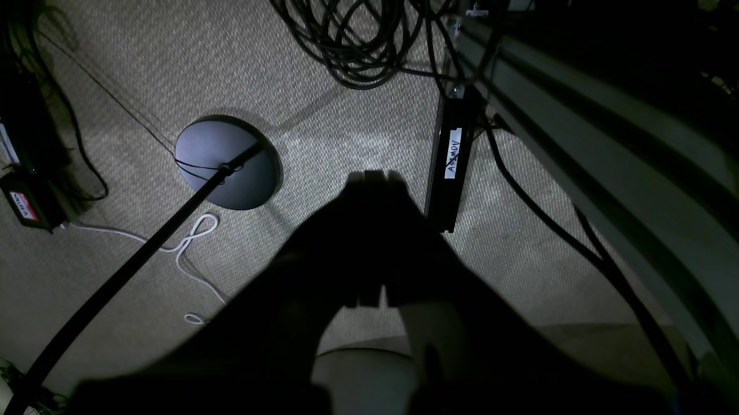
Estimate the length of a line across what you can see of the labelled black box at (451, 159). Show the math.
Real span ≈ 8.0 cm
Edges: (432, 156), (467, 163)
Span in pixels = √((467 − 432)² + (163 − 156)²) = 36 px
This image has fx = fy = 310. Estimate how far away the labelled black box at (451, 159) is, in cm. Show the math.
Distance from the camera = focal length × real span / span in pixels = 310 × 8.0 / 36 = 68.9 cm
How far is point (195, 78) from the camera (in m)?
0.667
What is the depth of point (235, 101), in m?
0.689
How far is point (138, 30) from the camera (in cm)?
62.4
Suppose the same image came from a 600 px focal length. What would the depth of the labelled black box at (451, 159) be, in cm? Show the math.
Distance from the camera = focal length × real span / span in pixels = 600 × 8.0 / 36 = 133.3 cm
